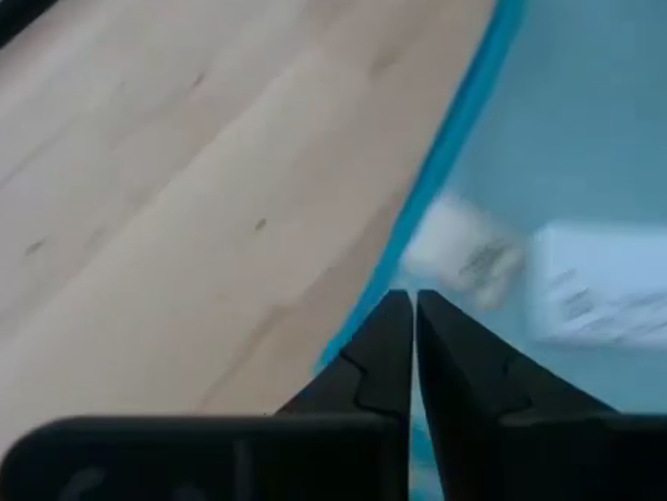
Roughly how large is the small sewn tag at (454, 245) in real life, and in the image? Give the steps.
Physical span ≈ 3.8 cm
Opposite edges: (419, 227), (513, 275)
Span in the image = √((513 − 419)² + (275 − 227)²) = 106 px
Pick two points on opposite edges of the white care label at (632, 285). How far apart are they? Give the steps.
Physical span ≈ 3.8 cm
Opposite edges: (632, 344), (633, 225)
Span in the image = √((633 − 632)² + (344 − 225)²) = 119 px
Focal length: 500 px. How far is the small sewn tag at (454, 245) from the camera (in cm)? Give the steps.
Depth = focal length × physical span ÷ span in the image = 500 × 3.8 ÷ 106 = 17.9 cm
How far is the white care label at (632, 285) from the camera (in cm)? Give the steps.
Depth = focal length × physical span ÷ span in the image = 500 × 3.8 ÷ 119 = 16.0 cm
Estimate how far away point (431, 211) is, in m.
0.184
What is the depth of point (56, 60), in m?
0.302
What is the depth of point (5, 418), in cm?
19.8
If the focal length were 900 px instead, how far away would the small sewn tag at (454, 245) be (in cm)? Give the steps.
Depth = focal length × physical span ÷ span in the image = 900 × 3.8 ÷ 106 = 32.3 cm
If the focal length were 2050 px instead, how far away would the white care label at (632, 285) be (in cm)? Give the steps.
Depth = focal length × physical span ÷ span in the image = 2050 × 3.8 ÷ 119 = 65.5 cm
